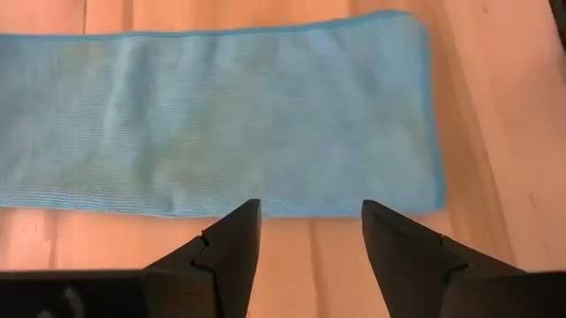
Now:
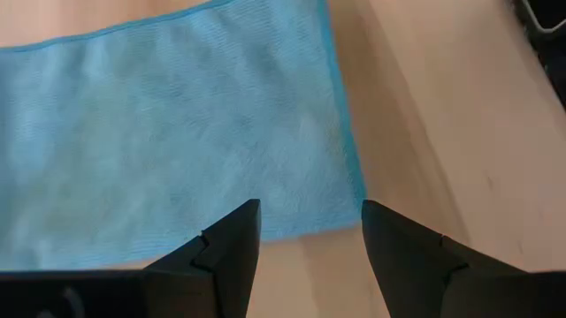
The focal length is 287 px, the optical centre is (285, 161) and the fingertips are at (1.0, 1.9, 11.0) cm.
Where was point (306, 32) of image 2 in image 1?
[407, 61]
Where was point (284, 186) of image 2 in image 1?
[380, 178]
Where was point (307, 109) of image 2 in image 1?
[402, 122]
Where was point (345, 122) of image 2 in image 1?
[431, 137]
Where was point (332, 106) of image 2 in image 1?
[422, 123]
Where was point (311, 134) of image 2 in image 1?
[404, 142]
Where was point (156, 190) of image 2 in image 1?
[271, 164]
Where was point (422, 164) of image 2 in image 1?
[481, 177]
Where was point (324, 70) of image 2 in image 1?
[418, 93]
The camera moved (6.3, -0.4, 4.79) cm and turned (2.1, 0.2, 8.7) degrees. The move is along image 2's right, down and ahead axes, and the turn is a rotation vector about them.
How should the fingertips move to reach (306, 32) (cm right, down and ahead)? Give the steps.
Same point in image 1: (407, 61)
Lens distortion: small
Corrected for the turn = (407, 61) rotated by (-2.1, -0.2, -8.7) degrees = (389, 56)
Disparity in x = 389 - 306 = 83 px
Pixels from centre = 389 - 285 = 104 px
Depth = (focal length * move right - pixels from centre * move ahead) / disparity = (287 * 6.3 - 104 * 4.79) / 83 = (1808.1 - 498.16) / 83 = 1309.94 / 83 = 15.8 cm
Right of the camera = (x - centre x) * depth / focal length = (306 - 285) * 15.8 / 287 = 1.2 cm
Down from the camera = (y - centre y) * depth / focal length = (32 - 161) * 15.8 / 287 = -7.1 cm
From the fingertips = (right, down, depth) - fingertips = (1.2, -7.1, 15.8) - (1.0, 1.9, 11.0) = (0.2, -9.0, 4.8) cm
Between the fingers? no
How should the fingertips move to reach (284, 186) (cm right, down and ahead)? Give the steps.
Same point in image 1: (380, 178)
Lens distortion: small
Corrected for the turn = (380, 178) rotated by (-2.1, -0.2, -8.7) degrees = (381, 174)
Disparity in x = 381 - 284 = 97 px
Pixels from centre = 381 - 285 = 96 px
Depth = (focal length * move right - pixels from centre * move ahead) / disparity = (287 * 6.3 - 96 * 4.79) / 97 = (1808.1 - 459.84) / 97 = 1348.26 / 97 = 13.9 cm
Right of the camera = (x - centre x) * depth / focal length = (284 - 285) * 13.9 / 287 = 0.0 cm
Down from the camera = (y - centre y) * depth / focal length = (186 - 161) * 13.9 / 287 = 1.2 cm
From the fingertips = (right, down, depth) - fingertips = (0.0, 1.2, 13.9) - (1.0, 1.9, 11.0) = (-1.0, -0.7, 2.9) cm
Between the fingers? no
